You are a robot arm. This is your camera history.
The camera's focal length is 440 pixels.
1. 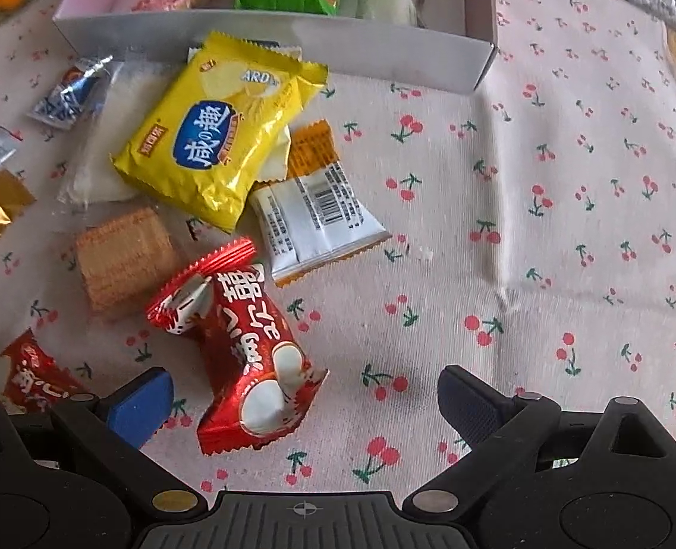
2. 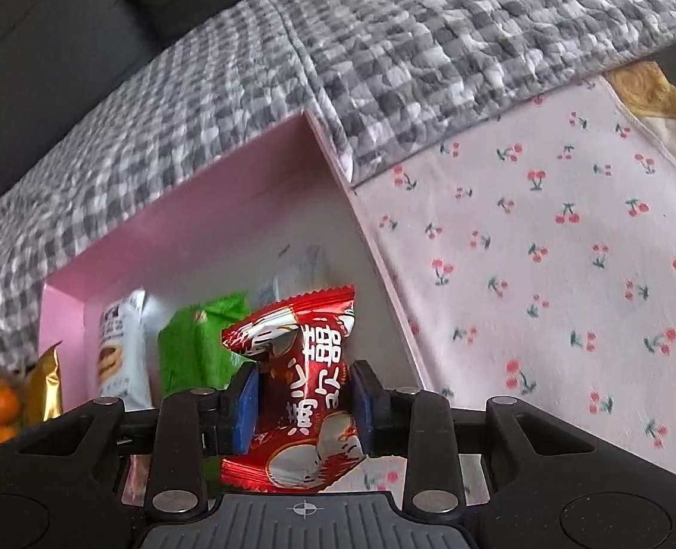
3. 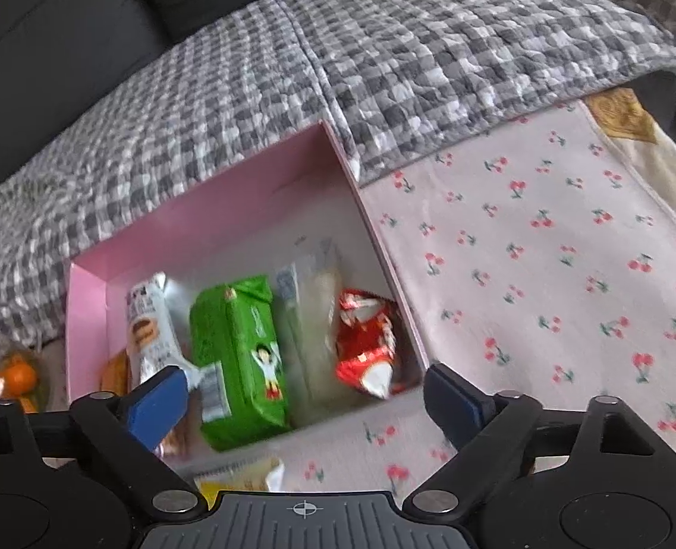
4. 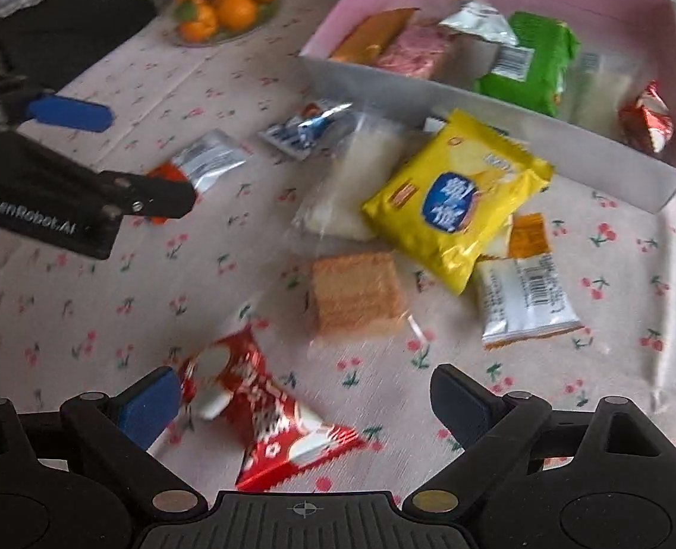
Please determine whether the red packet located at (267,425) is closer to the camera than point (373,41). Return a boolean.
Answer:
True
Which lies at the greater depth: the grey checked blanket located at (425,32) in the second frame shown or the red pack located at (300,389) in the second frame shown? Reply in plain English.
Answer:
The grey checked blanket lies farther out.
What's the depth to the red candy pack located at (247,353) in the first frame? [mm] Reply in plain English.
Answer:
About 134 mm from the camera.
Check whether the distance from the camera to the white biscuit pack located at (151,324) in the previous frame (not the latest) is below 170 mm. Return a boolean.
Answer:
False
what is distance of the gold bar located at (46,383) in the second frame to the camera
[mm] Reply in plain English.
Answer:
I'd estimate 215 mm.
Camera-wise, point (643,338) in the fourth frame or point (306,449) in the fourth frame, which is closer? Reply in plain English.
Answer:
Point (306,449) in the fourth frame is the nearer one.
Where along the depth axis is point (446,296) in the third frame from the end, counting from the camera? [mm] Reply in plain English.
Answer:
About 242 mm from the camera.
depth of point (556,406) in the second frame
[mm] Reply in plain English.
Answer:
The depth is 181 mm.
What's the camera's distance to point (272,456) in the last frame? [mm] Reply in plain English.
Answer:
153 mm or so.
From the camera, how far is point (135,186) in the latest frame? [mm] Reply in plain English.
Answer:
It's about 170 mm away.
